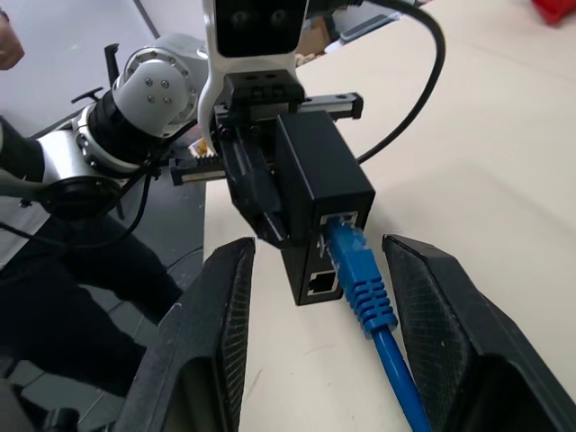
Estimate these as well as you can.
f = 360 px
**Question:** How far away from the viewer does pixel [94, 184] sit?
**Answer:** Approximately 28.7 cm

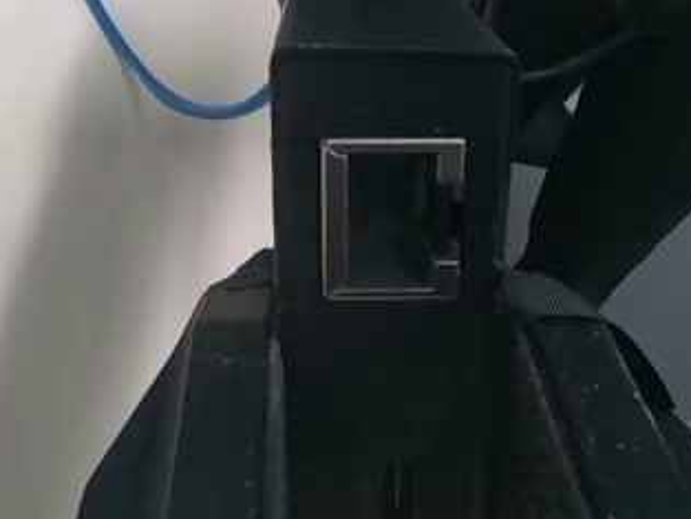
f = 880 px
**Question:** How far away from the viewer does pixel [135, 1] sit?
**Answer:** Approximately 39.7 cm

